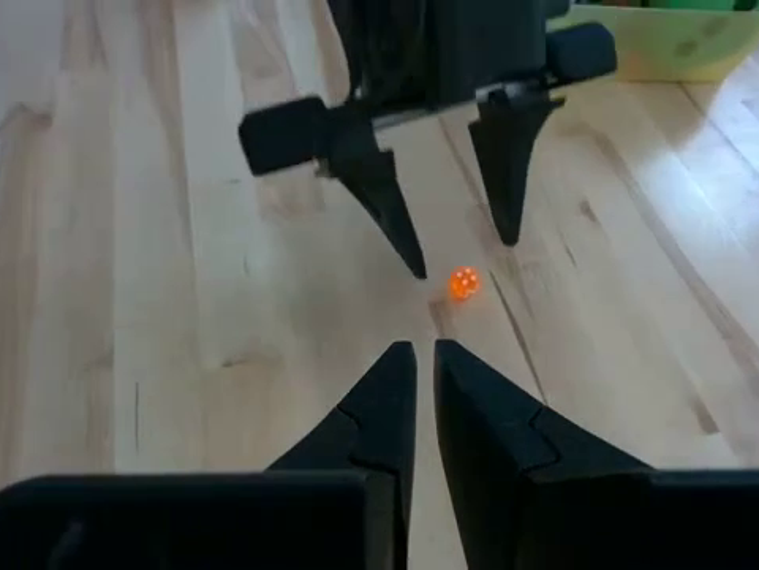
<question>What side-to-side motion aligns the claw with the yellow tray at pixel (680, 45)?
[1] 212 mm right
[2] 212 mm left</question>
<answer>[1]</answer>
<question>how far do I still have to push forward to be even with the yellow tray
[1] 143 mm
[2] 216 mm
[3] 94 mm
[4] 328 mm</question>
<answer>[4]</answer>
<question>Camera frame question: should the TCP go up or down to point at the yellow tray?
[1] down
[2] up</question>
<answer>[2]</answer>
